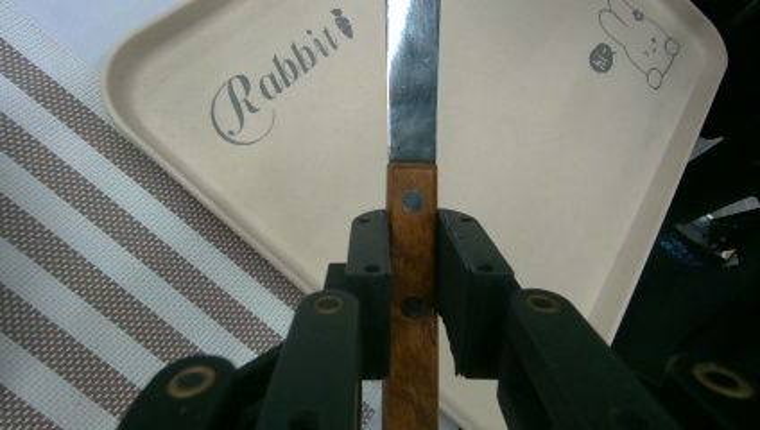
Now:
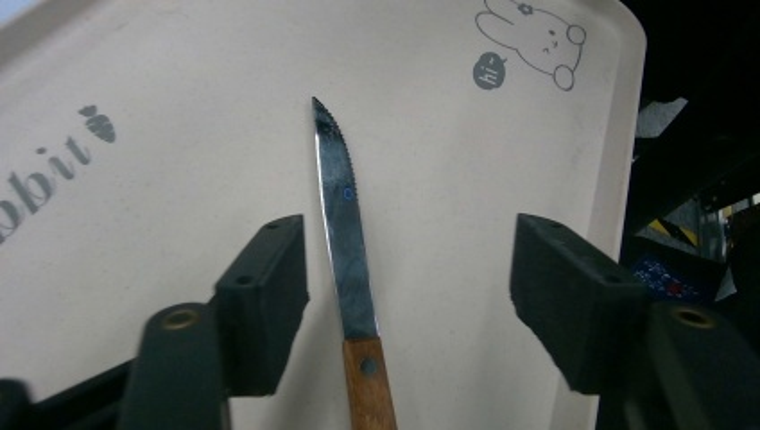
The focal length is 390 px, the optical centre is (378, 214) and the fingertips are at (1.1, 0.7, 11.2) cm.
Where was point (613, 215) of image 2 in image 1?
[666, 193]
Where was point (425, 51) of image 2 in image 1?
[559, 30]
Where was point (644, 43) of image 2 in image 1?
[725, 66]
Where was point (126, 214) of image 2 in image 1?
[358, 89]
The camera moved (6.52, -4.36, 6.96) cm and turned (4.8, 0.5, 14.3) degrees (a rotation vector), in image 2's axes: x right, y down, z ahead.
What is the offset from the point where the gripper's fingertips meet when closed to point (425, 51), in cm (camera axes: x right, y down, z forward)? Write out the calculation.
In image 1: (559, 30)
Lens distortion: small
With the camera's turn undone = (559, 30) rotated by (-4.8, -0.5, -14.3) degrees = (503, 32)
Parallax in x = 503 - 425 = 78 px
Pixels from centre = 503 - 378 = 125 px
Depth = (focal length × move right - pixels from centre × move ahead) / parallax = (390 × 6.52 - 125 × 6.96) / 78 = (2542.8 - 870) / 78 = 1672.8 / 78 = 21.4 cm
Right of the camera = (x - centre x) × depth / focal length = (425 - 378) × 21.4 / 390 = 2.6 cm
Down from the camera = (y - centre y) × depth / focal length = (51 - 214) × 21.4 / 390 = -8.9 cm
Offset = (right, down, depth) - fingertips = (2.6, -8.9, 21.4) - (1.1, 0.7, 11.2) = (1.5, -9.6, 10.2) cm
Would closing now pinch that exact spot? no
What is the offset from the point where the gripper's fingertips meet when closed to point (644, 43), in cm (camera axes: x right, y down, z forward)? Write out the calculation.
In image 1: (725, 66)
Lens distortion: small
With the camera's turn undone = (725, 66) rotated by (-4.8, -0.5, -14.3) degrees = (666, 27)
Parallax in x = 666 - 644 = 22 px
Pixels from centre = 666 - 378 = 288 px
Depth = (focal length × move right - pixels from centre × move ahead) / parallax = (390 × 6.52 - 288 × 6.96) / 22 = (2542.8 - 2004.48) / 22 = 538.32 / 22 = 24.5 cm
Right of the camera ≈ 17.0 cm
Down from the camera ≈ -10.9 cm
Offset = (right, down, depth) - fingertips = (17.0, -10.9, 24.5) - (1.1, 0.7, 11.2) = (15.9, -11.6, 13.3) cm
Would closing now pinch that exact spot? no
